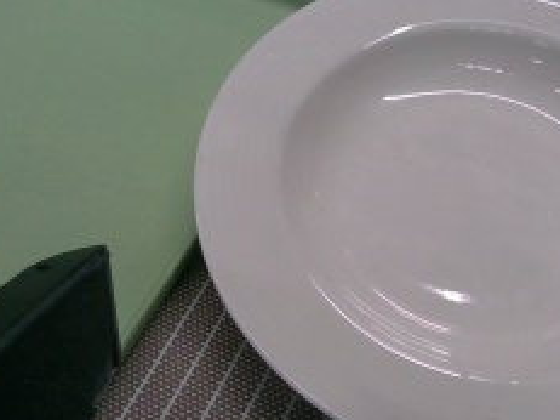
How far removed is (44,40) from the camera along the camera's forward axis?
288 mm

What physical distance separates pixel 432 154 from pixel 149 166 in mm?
123

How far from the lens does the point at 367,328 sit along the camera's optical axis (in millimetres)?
168

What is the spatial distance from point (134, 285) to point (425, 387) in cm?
11.6

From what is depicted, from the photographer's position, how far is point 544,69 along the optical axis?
0.22m

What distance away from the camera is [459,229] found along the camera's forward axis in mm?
199

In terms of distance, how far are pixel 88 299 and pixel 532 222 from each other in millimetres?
172

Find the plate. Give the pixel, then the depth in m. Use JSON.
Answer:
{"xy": [488, 219], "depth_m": 0.200}

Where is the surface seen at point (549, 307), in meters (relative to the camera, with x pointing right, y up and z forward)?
(0.096, -0.035, 0.179)

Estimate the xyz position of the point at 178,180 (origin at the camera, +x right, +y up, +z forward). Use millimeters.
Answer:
(-43, 12, 233)

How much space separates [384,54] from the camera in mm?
230

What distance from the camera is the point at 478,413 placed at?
14.6 cm

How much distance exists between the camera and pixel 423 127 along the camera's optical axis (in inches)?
8.85

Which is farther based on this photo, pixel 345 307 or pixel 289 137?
pixel 289 137

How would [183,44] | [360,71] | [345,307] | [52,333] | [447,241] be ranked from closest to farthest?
[52,333], [345,307], [447,241], [360,71], [183,44]

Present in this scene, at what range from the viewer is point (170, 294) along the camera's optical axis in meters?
0.21

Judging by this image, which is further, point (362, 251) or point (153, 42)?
point (153, 42)

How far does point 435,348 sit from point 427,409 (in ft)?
0.10
